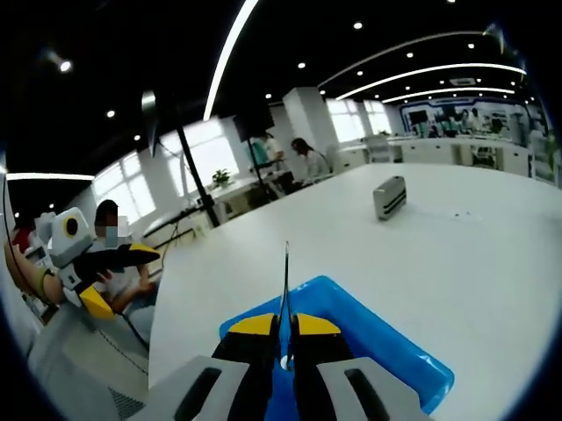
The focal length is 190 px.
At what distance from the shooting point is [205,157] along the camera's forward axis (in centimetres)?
382.3

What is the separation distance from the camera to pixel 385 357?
4.02 inches

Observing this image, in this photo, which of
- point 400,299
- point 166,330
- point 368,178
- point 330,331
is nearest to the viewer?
point 330,331

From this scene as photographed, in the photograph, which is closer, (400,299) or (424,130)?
(400,299)

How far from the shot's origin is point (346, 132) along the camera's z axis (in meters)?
4.80

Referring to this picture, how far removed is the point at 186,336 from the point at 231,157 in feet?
14.50

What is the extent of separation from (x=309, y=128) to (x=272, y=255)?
12.601 feet

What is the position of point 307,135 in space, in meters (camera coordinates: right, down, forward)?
(0.534, -1.952, 3.682)

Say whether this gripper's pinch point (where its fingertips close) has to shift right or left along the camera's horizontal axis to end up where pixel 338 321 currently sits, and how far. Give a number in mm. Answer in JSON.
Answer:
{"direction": "right", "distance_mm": 54}

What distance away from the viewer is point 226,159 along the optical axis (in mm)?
4055

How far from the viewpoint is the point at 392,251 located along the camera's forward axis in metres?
0.26

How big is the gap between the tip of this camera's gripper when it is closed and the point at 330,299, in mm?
66

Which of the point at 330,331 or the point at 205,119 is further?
the point at 205,119

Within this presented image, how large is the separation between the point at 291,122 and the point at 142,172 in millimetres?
3657

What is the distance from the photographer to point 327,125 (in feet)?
12.24

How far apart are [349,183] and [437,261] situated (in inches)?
22.37

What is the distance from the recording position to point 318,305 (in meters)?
0.18

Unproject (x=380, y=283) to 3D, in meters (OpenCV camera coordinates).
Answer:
(0.126, 0.076, 0.208)

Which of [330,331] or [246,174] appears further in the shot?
[246,174]

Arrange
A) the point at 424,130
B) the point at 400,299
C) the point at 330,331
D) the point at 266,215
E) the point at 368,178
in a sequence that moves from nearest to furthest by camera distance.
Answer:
the point at 330,331 < the point at 400,299 < the point at 266,215 < the point at 368,178 < the point at 424,130

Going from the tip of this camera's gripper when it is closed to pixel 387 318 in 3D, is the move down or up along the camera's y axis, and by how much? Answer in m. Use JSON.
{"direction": "down", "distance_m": 0.038}

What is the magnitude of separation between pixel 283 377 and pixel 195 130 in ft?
15.24

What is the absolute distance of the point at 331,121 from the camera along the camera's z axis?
12.321 ft

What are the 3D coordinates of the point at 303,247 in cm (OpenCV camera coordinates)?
(3.9, 4.5, 36.1)

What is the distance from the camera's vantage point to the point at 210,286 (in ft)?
1.07

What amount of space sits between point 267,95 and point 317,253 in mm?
4491

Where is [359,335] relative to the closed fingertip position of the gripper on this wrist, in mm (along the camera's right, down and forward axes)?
(65, 38, 10)
